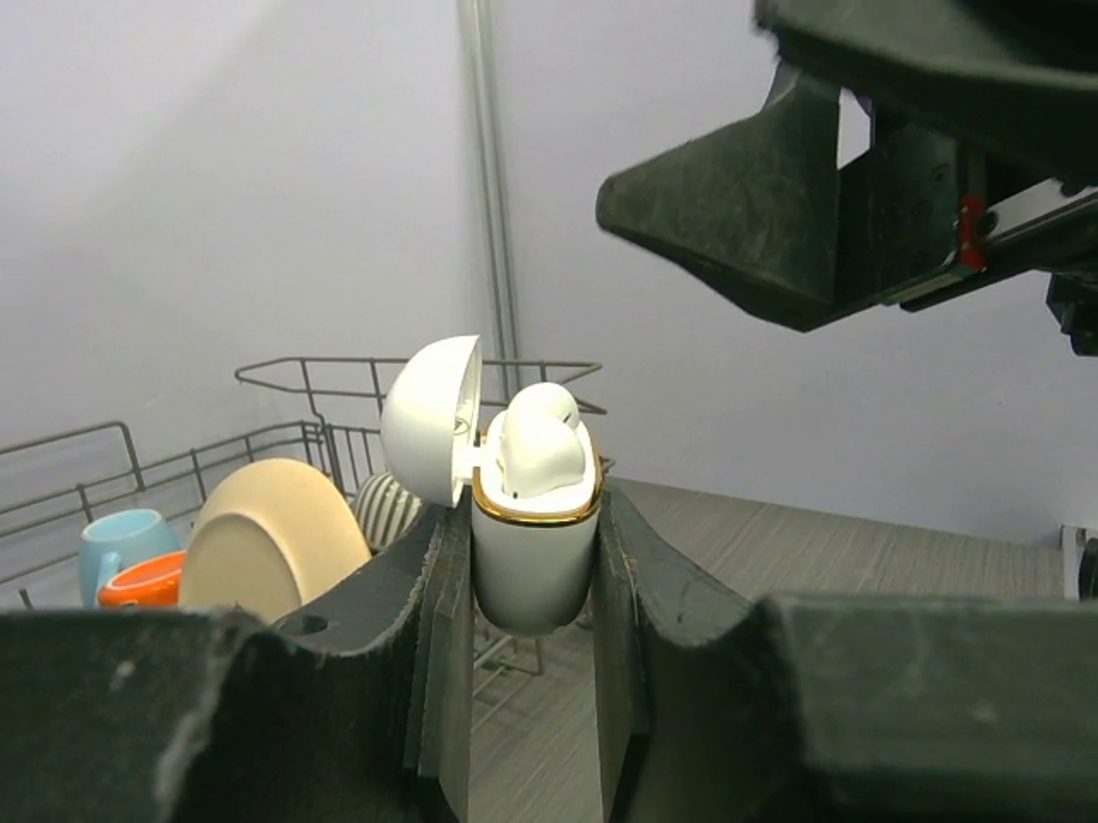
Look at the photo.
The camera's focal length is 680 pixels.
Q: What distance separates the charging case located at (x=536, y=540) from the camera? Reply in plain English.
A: Looking through the camera, the charging case located at (x=536, y=540) is about 10.8 cm away.
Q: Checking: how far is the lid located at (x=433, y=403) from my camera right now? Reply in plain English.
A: Along the camera's viewing axis, the lid located at (x=433, y=403) is 10.9 cm out.
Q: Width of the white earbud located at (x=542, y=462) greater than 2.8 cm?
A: No.
